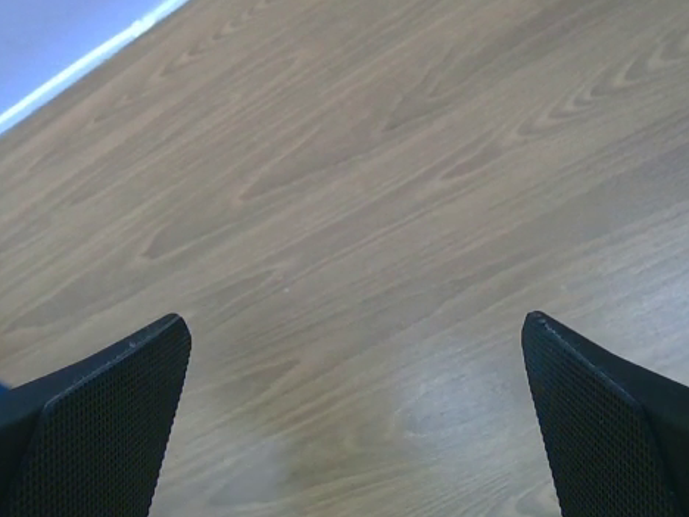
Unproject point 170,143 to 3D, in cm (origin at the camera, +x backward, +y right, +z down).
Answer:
(-53.0, -15.8, -10.4)

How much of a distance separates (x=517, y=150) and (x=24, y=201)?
1.670 ft

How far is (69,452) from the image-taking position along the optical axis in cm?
9.5

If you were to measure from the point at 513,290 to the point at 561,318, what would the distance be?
0.034 metres

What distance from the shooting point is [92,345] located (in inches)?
20.40

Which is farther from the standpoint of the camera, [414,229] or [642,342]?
[414,229]

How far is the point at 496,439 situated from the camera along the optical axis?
339mm

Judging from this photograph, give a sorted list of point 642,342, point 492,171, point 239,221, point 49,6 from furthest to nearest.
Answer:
point 49,6
point 239,221
point 492,171
point 642,342

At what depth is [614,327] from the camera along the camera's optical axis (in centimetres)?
32.1

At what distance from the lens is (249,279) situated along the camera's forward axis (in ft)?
1.486

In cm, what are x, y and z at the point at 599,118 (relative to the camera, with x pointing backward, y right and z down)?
(-35.2, 16.0, -8.8)

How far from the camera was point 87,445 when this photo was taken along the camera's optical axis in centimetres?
10.0

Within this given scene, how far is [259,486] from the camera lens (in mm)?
407

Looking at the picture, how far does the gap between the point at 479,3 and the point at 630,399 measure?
391 mm

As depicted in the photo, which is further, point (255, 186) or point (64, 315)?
point (64, 315)

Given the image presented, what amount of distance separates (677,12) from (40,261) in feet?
1.898

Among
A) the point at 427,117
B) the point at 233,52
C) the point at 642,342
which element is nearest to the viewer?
the point at 642,342

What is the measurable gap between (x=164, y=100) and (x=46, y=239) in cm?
18.3

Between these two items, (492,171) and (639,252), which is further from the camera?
(492,171)

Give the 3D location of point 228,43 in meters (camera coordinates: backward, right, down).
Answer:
(-0.526, -0.104, -0.195)

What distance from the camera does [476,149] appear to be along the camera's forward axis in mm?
387

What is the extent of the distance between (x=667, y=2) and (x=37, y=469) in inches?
16.11

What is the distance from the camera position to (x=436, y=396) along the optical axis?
362 millimetres
